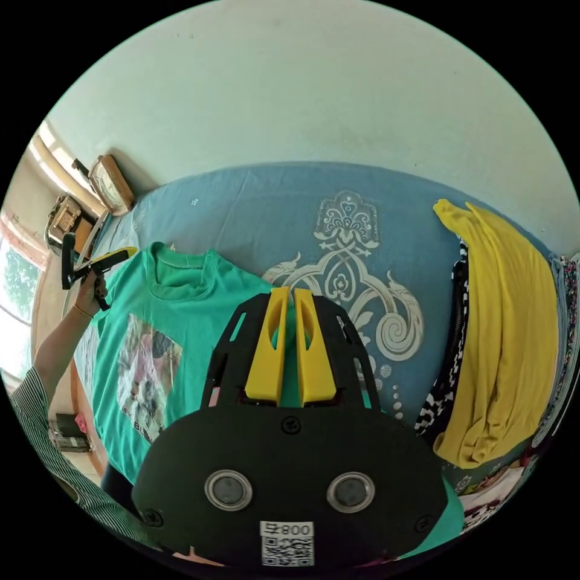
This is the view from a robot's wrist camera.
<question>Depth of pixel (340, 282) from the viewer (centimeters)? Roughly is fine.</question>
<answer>That's 29 cm.</answer>
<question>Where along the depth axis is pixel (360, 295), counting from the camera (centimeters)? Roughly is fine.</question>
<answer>Close to 28 cm.</answer>
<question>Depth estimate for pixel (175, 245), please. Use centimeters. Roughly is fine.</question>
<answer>About 43 cm from the camera.</answer>
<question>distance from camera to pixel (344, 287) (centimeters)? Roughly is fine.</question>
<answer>Somewhere near 29 cm.</answer>
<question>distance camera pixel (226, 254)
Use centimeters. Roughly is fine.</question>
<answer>37 cm or so.</answer>
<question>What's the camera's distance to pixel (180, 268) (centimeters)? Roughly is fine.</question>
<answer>The depth is 38 cm.</answer>
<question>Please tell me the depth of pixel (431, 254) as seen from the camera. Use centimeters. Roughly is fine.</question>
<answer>Roughly 27 cm.</answer>
